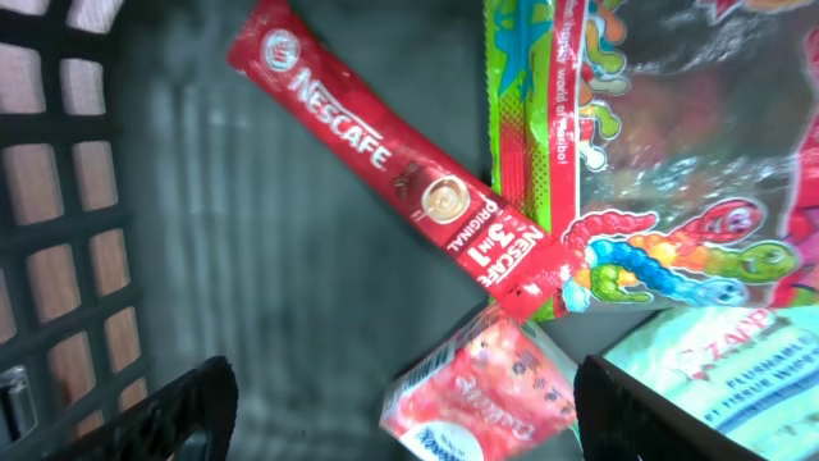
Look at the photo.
lateral delta fingertips to the small red packet located at (480, 383)
In cm, please. 2.8 right
Seen from my wrist camera, is the Haribo gummy bag located at (666, 167) above or below my line, and how far? In cm, please. 3.1 up
hand lined up w/ the red Nescafe stick located at (398, 173) to within 1 centimeter? No
Could you tell me how far to the left or right the pale green pack located at (730, 372) is from the fingers? In cm, please. 12.7 right
Range to the Haribo gummy bag located at (666, 167)? In cm, please. Number only. 13.7
Does the end effector need a leftward or rightward shift to align with the Haribo gummy bag located at (666, 167)? right
